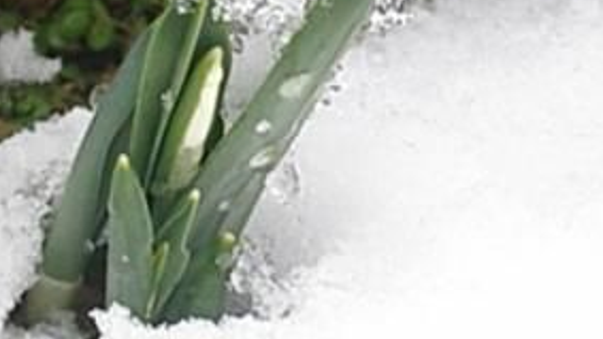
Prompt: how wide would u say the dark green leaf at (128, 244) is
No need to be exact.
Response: 1 cm

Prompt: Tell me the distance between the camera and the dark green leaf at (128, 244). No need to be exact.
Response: 64 cm

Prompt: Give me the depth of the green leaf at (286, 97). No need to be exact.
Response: 62 cm

